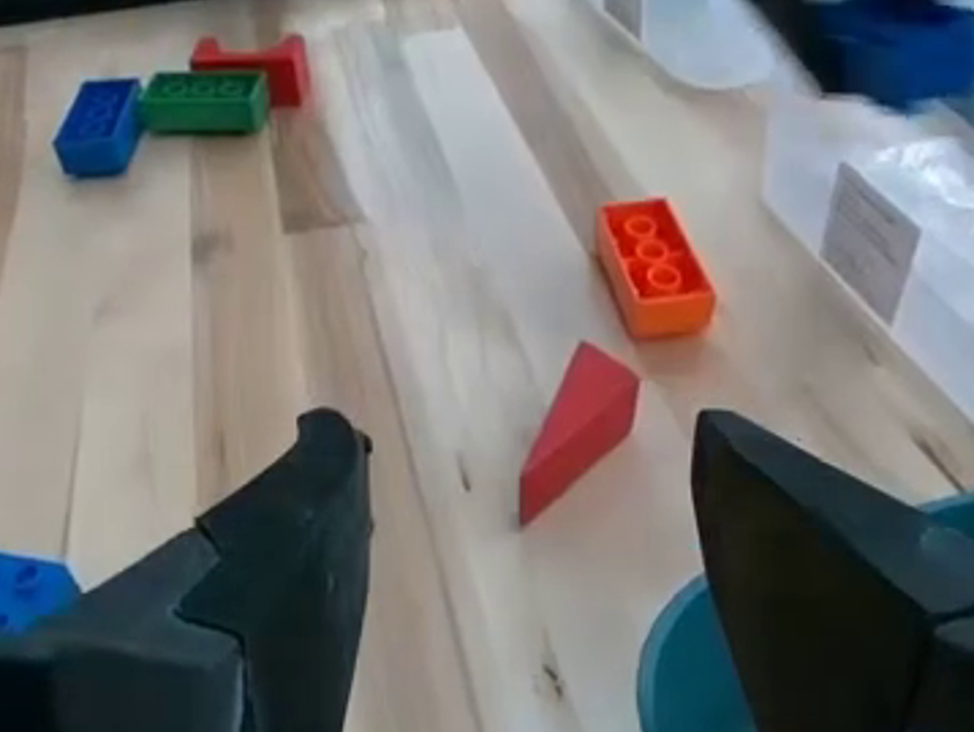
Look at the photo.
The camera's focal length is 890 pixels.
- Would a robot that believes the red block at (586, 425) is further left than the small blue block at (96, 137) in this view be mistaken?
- yes
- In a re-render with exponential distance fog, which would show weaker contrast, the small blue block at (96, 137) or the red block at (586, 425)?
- the small blue block
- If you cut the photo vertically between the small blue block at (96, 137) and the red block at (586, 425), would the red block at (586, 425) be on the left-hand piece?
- no
